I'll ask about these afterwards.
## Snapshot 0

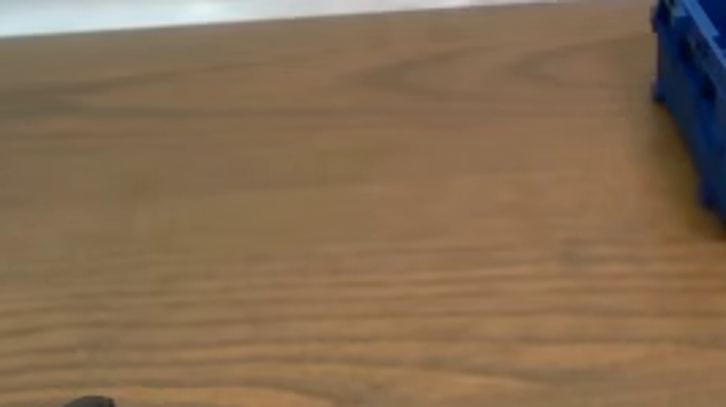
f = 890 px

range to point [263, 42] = 61 cm
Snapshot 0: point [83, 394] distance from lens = 36 cm
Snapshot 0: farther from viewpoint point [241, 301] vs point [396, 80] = point [396, 80]
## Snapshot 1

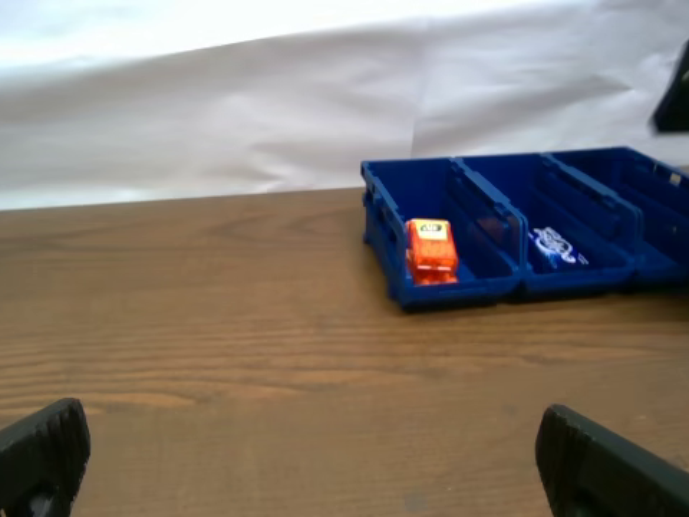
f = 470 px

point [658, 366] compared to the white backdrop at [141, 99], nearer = point [658, 366]
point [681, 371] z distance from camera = 36 cm
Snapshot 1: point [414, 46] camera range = 55 cm
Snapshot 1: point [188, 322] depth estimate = 39 cm
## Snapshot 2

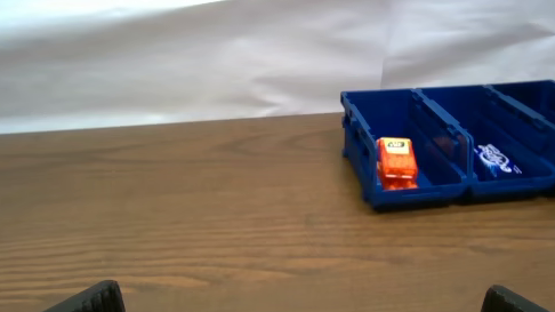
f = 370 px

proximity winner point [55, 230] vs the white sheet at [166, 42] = point [55, 230]
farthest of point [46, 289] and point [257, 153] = point [257, 153]
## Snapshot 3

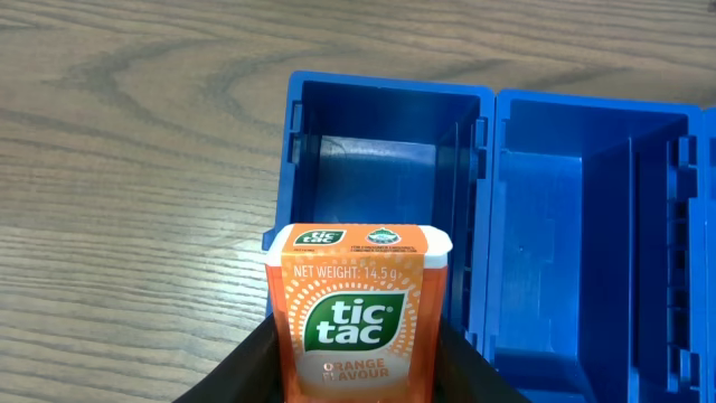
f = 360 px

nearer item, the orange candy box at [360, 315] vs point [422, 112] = the orange candy box at [360, 315]
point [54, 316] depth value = 24 cm
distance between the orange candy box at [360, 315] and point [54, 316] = 27 cm
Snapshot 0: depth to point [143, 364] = 37 cm
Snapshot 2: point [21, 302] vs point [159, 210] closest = point [21, 302]
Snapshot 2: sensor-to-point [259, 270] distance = 33 cm
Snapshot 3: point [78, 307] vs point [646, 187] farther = point [78, 307]
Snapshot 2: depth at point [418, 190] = 37 cm
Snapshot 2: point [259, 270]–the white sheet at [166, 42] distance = 39 cm
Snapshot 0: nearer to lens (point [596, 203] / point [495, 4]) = point [596, 203]
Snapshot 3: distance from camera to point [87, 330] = 24 cm
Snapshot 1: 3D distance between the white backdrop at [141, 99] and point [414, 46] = 33 cm
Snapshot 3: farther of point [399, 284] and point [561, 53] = point [561, 53]
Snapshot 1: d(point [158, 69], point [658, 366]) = 56 cm
